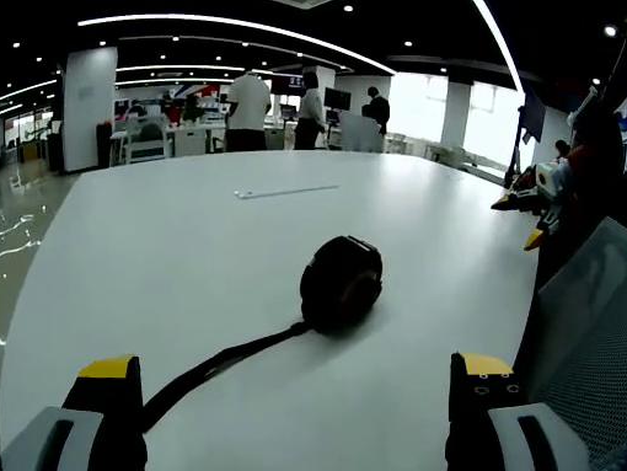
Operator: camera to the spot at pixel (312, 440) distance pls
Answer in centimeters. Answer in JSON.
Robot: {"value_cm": 14.7}
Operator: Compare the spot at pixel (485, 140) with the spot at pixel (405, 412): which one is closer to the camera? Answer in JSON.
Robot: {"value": "spot at pixel (405, 412)"}
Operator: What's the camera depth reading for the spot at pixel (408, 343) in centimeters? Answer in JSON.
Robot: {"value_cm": 24.6}
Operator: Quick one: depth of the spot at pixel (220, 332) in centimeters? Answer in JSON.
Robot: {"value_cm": 23.2}
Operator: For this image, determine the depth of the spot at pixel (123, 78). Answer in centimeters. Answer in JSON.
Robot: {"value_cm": 435.4}
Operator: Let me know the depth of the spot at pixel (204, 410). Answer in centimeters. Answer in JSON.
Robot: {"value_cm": 15.5}
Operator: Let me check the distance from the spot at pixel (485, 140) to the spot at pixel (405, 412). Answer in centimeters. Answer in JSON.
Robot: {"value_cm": 596.5}
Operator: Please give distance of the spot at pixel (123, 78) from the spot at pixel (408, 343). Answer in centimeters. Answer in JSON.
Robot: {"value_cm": 753.8}
